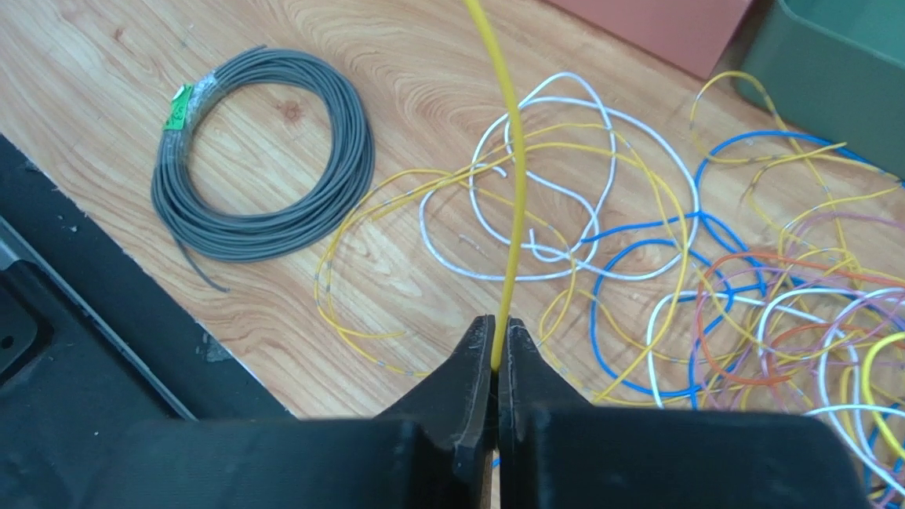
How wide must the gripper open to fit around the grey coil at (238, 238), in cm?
12.2 centimeters.
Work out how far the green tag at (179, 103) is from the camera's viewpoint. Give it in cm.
27.9 centimeters.
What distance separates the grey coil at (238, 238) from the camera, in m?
0.254 meters.
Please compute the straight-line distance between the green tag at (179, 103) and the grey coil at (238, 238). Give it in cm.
9.4 centimeters.
